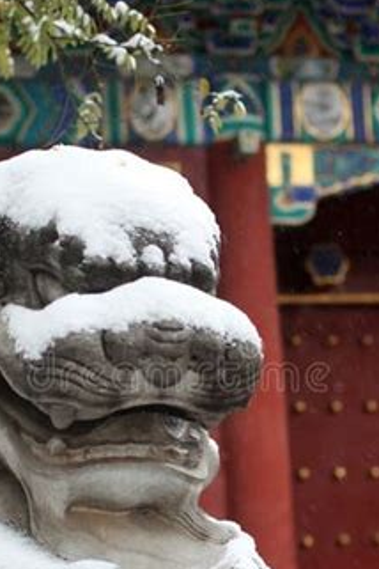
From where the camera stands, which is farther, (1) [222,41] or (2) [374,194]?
(2) [374,194]

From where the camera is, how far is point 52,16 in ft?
13.2

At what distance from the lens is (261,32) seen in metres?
6.47

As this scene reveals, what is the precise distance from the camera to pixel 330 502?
23.6ft

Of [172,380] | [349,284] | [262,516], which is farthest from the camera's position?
[349,284]

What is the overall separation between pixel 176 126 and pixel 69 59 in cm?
51

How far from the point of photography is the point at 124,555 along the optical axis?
8.00ft

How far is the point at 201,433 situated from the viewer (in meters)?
2.49

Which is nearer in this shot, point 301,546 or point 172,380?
point 172,380

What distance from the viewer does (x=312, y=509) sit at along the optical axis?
23.6ft

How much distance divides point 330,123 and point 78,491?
426cm

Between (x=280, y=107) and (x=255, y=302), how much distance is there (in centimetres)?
84

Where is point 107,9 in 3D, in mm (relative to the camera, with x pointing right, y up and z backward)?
(-219, 727, -4112)

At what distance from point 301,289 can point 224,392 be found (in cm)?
496

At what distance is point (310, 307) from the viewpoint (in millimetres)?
7345

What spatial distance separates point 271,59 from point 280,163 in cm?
45

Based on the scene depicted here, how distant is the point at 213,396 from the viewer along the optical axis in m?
2.41

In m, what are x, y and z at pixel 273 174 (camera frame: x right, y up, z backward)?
(0.35, 0.46, -6.40)

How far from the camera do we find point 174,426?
246cm

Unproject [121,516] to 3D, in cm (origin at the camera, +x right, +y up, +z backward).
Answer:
(-11, -38, -250)

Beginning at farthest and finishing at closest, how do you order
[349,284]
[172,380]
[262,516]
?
[349,284] → [262,516] → [172,380]

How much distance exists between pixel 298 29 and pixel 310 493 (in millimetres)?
2162

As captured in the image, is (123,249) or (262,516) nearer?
(123,249)
